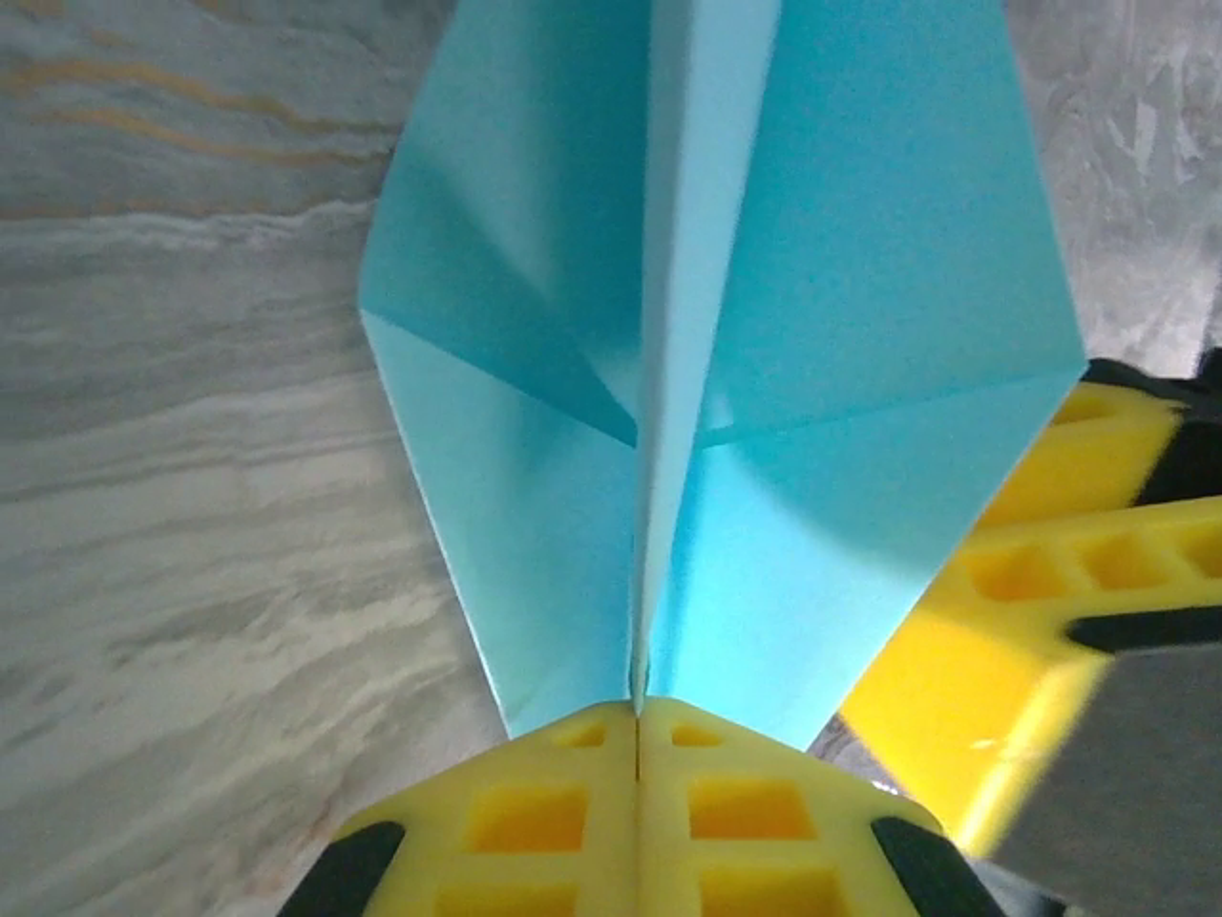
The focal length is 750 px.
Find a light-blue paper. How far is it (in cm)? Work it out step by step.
Position in the image: (825, 191)
Edge pixels: (382, 373), (1077, 373)
Size in the image = 1077 − 382 = 695 px
Actual size ≈ 7.1 cm
Distance = focal length × actual size ÷ size in the image = 750 × 7.1 ÷ 695 = 7.7 cm
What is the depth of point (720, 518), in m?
0.085
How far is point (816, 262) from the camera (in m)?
0.073
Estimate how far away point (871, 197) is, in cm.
7.2
